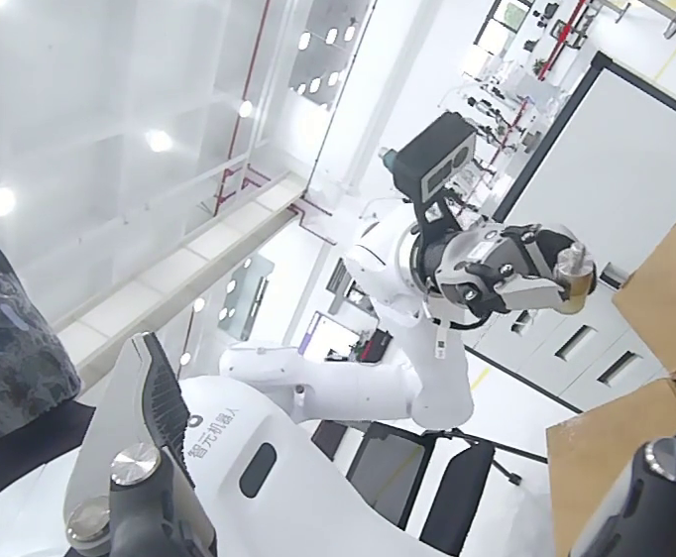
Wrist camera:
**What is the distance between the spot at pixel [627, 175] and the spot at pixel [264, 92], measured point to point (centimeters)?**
My estimate is 549.3 cm.

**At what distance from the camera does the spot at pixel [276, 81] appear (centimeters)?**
I'd estimate 577.3 cm.

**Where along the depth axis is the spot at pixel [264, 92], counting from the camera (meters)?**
Approximately 5.793 m.

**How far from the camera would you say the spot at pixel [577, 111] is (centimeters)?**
Looks like 81.4 cm.

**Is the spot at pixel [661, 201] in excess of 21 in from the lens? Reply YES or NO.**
YES

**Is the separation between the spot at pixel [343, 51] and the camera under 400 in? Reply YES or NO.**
YES

